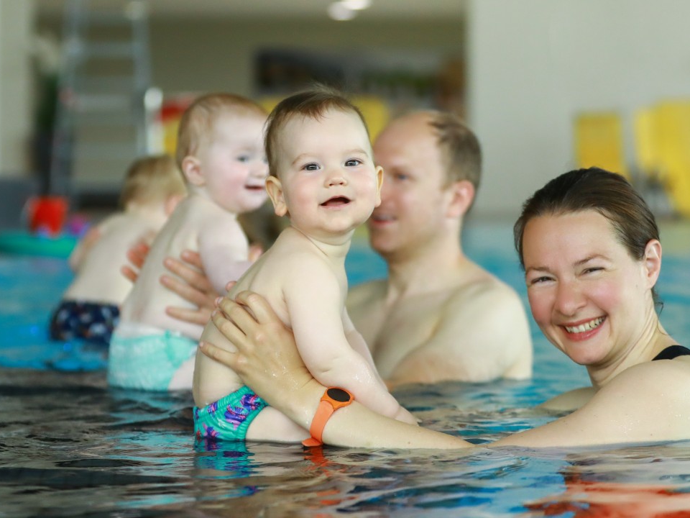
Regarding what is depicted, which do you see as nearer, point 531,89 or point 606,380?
point 606,380

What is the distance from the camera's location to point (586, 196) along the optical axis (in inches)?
103

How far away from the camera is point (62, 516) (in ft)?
6.67

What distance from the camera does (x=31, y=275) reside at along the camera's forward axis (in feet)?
29.3

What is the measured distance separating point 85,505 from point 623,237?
1.34 metres

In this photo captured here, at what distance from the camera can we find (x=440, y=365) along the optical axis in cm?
373

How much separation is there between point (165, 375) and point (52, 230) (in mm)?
7593

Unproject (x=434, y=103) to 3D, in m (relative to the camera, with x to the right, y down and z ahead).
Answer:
(2.38, -4.12, 29.52)

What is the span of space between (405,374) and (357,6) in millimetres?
21402

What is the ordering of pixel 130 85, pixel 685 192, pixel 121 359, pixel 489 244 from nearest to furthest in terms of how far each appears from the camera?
pixel 121 359 → pixel 489 244 → pixel 685 192 → pixel 130 85

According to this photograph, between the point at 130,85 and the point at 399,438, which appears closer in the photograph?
the point at 399,438

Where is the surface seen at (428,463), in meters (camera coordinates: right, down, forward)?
(0.18, 0.46, 2.47)

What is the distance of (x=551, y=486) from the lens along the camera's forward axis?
2271 mm

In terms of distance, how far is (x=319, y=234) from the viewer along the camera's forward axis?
104 inches

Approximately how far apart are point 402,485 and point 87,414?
1335mm

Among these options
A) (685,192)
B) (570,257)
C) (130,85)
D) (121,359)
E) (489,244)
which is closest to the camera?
(570,257)

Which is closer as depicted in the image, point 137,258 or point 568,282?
point 568,282

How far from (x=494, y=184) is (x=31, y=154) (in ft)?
26.6

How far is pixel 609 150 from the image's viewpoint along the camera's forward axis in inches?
715

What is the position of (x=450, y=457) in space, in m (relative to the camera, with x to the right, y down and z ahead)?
(0.24, 0.45, 2.55)

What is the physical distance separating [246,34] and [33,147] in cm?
973

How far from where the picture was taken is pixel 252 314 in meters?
2.64

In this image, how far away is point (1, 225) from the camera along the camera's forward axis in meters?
12.2
